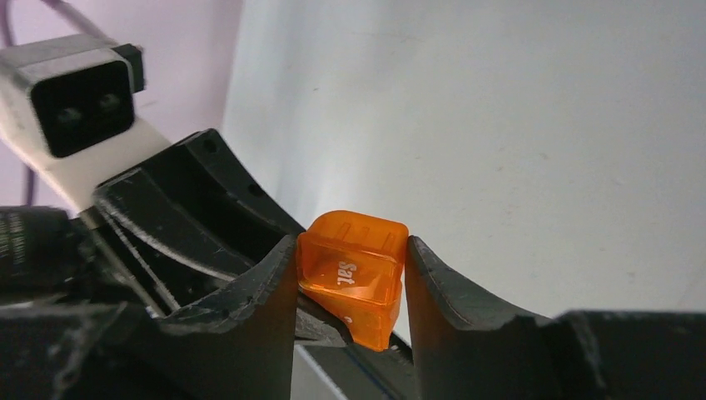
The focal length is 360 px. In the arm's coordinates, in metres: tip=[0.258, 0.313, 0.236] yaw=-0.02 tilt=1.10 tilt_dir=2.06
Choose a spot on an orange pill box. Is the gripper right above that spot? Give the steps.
Orange pill box: at (351, 249)
Going straight down, the gripper lands at: (354, 242)
Offset right in the image ~ 0.012 m
Offset up in the image ~ -0.001 m
Image right, in the arm's axes = (cos(yaw), sin(yaw)) = (cos(-0.02), sin(-0.02)) = (1.000, -0.020)
Image up, in the arm's axes = (-sin(yaw), cos(yaw)) = (0.020, 1.000)
Move = offset right * image right + offset up * image up = 0.012 * (1.000, -0.020) + (-0.001) * (0.020, 1.000) = (0.012, -0.001) m
New position = tip + move = (0.258, 0.313) + (0.012, -0.001) = (0.270, 0.312) m
Distance to move = sqrt(0.012**2 + (-0.001)**2) = 0.012 m
Lined up (within 0.02 m)? 0.012 < 0.02, so yes
